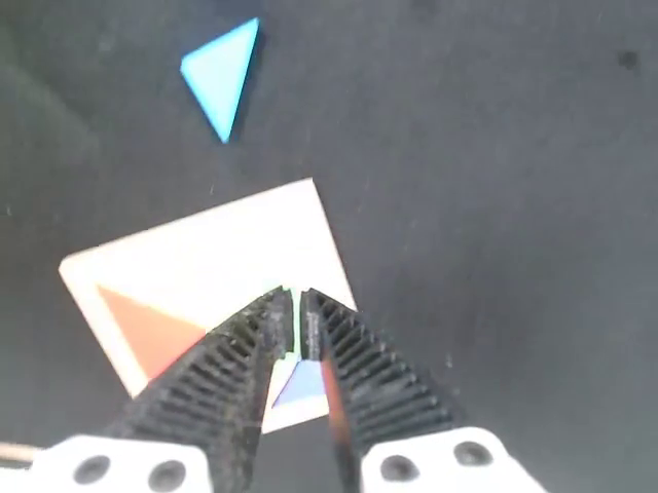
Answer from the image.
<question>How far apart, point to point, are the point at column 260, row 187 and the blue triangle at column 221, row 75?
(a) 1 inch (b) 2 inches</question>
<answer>b</answer>
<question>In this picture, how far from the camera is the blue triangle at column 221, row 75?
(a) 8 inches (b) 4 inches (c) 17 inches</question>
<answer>a</answer>
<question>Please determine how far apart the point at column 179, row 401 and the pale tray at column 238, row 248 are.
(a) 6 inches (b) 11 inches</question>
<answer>a</answer>
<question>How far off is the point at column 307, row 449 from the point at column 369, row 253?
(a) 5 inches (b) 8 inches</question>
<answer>a</answer>
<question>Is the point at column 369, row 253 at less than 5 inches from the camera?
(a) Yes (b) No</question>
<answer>b</answer>
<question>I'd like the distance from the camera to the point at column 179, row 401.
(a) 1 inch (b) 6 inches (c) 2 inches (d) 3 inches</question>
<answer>d</answer>
